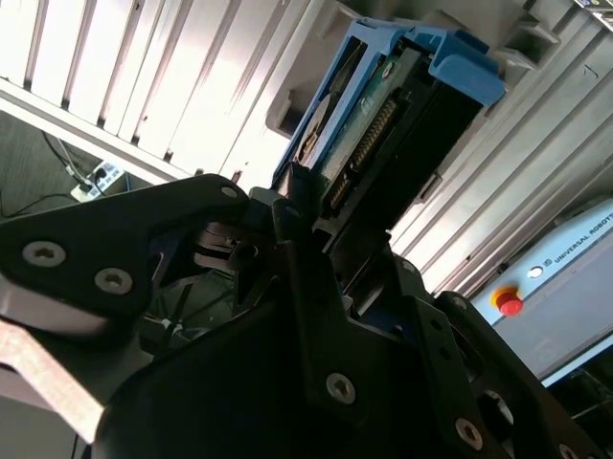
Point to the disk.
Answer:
(383, 106)

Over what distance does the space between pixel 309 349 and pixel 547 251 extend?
481mm

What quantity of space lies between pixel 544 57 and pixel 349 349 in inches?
15.03

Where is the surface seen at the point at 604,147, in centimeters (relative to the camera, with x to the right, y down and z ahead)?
(34.1, -9.1, 42.7)

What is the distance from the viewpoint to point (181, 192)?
0.329ft

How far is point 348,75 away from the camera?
17.3 cm

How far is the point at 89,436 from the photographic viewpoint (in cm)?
6.0

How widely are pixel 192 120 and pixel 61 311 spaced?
1.291 feet

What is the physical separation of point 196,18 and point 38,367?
38.8 centimetres

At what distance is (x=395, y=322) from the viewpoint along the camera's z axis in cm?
10.6

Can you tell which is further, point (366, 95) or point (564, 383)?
point (564, 383)

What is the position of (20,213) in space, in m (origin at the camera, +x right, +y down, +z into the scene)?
(-1.102, -0.054, 1.457)

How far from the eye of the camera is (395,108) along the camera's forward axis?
10.6 centimetres

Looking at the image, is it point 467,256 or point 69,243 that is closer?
point 69,243

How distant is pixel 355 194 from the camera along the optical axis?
116 millimetres

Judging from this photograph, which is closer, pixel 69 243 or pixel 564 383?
pixel 69 243

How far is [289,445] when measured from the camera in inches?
2.37

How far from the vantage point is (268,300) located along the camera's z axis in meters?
0.092
